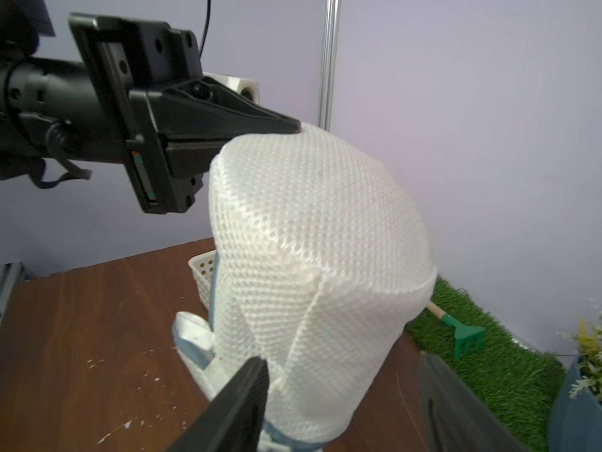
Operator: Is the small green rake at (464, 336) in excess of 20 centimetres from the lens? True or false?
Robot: true
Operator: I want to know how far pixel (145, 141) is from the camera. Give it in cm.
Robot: 16.1 centimetres
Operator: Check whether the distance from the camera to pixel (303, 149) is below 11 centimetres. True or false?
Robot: false
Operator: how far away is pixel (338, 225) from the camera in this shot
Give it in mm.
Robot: 115 millimetres
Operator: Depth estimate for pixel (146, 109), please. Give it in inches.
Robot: 6.0 inches
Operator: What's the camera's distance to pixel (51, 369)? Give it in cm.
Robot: 41.8 centimetres
